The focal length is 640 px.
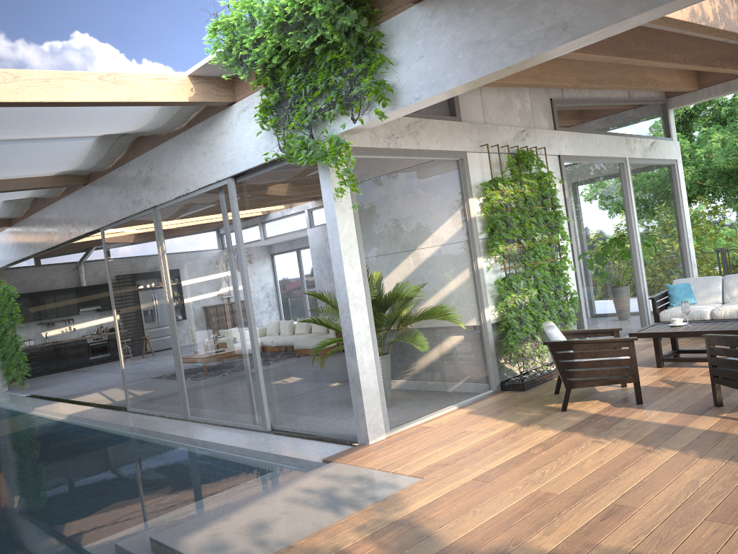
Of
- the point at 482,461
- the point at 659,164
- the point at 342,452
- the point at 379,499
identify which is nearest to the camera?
the point at 379,499

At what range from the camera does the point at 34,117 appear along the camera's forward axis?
605 centimetres

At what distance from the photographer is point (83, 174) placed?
375 inches

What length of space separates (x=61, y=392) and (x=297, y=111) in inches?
397

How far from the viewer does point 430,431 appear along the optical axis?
578 cm

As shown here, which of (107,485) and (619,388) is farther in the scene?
(619,388)

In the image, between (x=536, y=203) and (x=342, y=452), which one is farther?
(x=536, y=203)

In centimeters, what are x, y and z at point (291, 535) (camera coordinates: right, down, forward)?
(-47, 157, 387)

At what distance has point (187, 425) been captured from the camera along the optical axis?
307 inches

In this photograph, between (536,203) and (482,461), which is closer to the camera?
(482,461)

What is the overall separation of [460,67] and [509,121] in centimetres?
339

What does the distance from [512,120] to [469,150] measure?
42.2 inches

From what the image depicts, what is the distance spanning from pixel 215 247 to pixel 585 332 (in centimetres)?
405

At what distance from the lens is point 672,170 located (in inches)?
433

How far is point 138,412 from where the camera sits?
9.16 m

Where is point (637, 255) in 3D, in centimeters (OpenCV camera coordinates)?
(406, -32, 967)

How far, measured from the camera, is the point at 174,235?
7.80 meters

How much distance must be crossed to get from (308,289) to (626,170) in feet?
19.6

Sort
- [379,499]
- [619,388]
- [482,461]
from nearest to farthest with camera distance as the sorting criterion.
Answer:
[379,499]
[482,461]
[619,388]

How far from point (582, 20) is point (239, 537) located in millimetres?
3761

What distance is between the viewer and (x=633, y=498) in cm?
368

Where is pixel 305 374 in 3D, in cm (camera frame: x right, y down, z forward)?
(-63, 97, 634)

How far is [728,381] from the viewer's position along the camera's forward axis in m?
5.03
